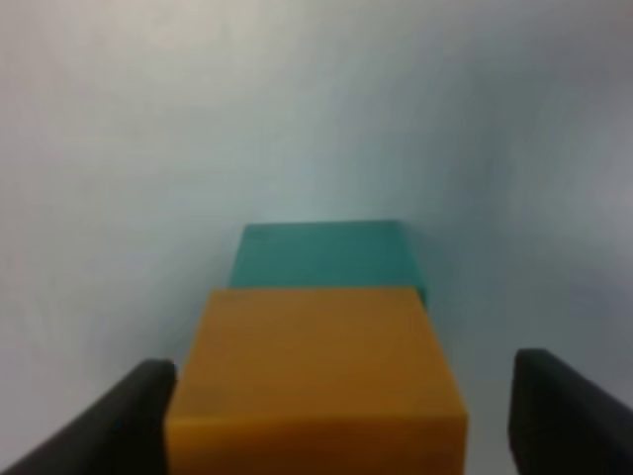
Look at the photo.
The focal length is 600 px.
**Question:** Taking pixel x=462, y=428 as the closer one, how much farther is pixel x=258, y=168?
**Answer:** 5.9 centimetres

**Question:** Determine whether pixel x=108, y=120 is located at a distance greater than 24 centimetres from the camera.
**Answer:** no

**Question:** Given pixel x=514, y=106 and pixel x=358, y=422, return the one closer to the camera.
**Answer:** pixel x=358, y=422

